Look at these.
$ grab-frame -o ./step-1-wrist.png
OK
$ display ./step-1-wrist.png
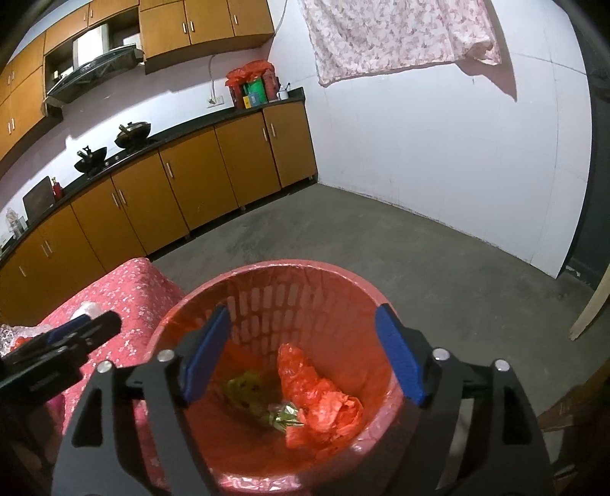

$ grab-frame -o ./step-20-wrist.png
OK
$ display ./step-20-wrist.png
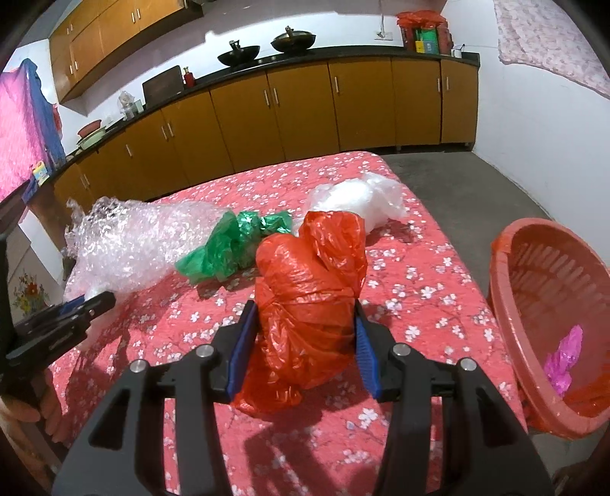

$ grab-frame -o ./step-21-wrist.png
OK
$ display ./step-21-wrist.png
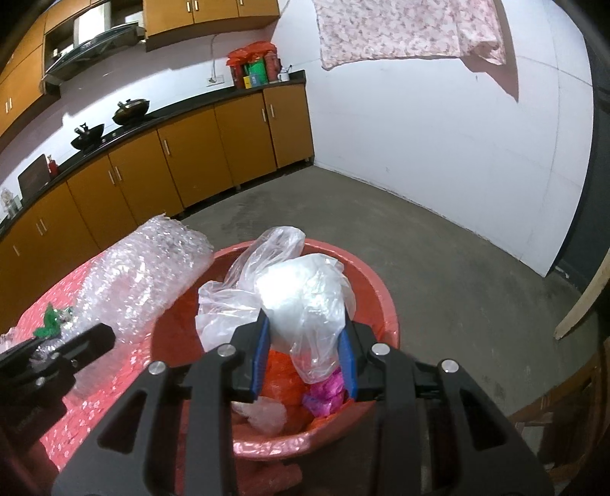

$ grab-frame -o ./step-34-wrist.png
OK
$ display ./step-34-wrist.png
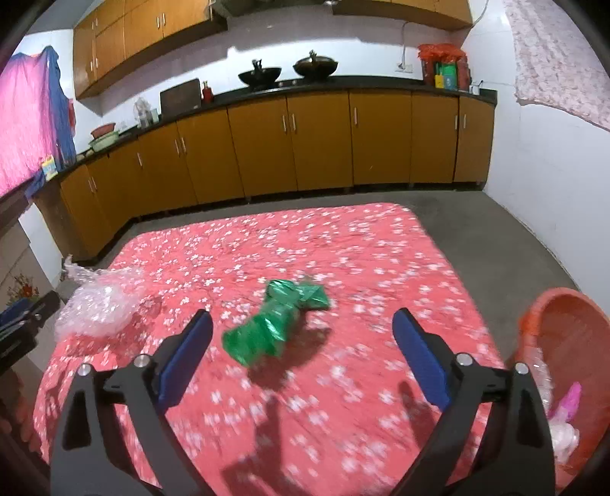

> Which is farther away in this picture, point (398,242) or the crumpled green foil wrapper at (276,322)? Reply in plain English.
My answer is point (398,242).
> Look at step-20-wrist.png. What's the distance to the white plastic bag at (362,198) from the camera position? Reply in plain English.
Maybe 7.7 inches.
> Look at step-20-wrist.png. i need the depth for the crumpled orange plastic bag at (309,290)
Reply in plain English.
I'd estimate 3.6 inches.
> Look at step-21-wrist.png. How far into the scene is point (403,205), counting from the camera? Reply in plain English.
About 50.0 inches.
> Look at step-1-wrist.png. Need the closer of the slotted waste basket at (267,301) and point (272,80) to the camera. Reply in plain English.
The slotted waste basket at (267,301).
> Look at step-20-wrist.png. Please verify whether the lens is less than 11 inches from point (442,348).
Yes
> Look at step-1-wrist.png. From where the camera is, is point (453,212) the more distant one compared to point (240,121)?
No
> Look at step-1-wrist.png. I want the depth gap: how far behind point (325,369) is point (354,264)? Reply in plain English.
Around 27.3 inches deeper.
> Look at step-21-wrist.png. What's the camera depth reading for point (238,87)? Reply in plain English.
It's about 63.4 inches away.
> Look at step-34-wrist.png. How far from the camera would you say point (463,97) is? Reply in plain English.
41.1 inches.
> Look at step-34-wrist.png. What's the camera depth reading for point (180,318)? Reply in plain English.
The depth is 8.6 inches.
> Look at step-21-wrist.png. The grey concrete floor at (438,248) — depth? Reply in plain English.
The depth is 37.4 inches.
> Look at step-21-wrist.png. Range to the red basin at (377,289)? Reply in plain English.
Approximately 9.1 inches.
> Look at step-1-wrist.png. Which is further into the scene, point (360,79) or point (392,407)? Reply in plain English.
Point (360,79) sits farther back.
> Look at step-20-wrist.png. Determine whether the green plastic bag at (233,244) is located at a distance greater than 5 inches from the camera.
Yes
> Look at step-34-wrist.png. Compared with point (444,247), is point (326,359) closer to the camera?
Yes
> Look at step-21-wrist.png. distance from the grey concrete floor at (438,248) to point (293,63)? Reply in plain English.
Around 68.0 inches, point to point.
